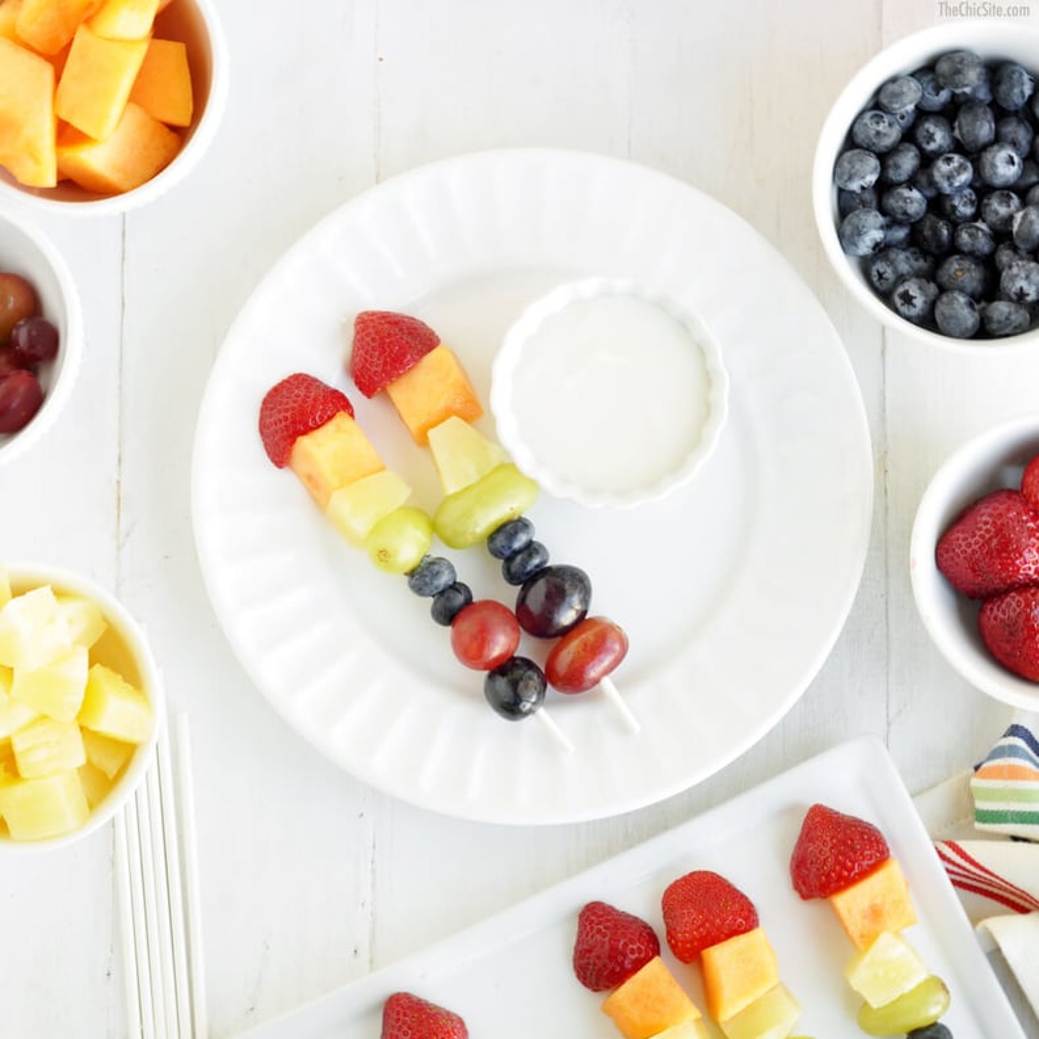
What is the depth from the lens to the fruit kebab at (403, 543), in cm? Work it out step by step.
Edge pixels: (263, 403), (570, 748)
True size across the view ~ 15.8 cm
Size in pixels = sqrt((570 - 263)**2 + (748 - 403)**2) = 462 px
Focal length ~ 3020 px
Distance from the camera = focal length * true size / size in pixels = 3020 * 15.8 / 462 = 103.3 cm
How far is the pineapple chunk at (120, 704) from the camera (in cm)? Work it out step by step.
Edge pixels: (82, 702), (153, 725)
True size across the view ~ 2.4 cm
Size in pixels = sqrt((153 - 82)**2 + (725 - 702)**2) = 75 px
Distance from the camera = focal length * true size / size in pixels = 3020 * 2.4 / 75 = 96.6 cm
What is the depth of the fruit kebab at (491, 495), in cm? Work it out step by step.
Edge pixels: (370, 310), (632, 731)
True size across the view ~ 17.0 cm
Size in pixels = sqrt((632 - 370)**2 + (731 - 310)**2) = 496 px
Distance from the camera = focal length * true size / size in pixels = 3020 * 17.0 / 496 = 103.5 cm
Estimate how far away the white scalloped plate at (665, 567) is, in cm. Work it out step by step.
Edge pixels: (190, 486), (875, 486)
True size across the view ~ 23.9 cm
Size in pixels = 875 - 190 = 685 px
Distance from the camera = focal length * true size / size in pixels = 3020 * 23.9 / 685 = 105.4 cm
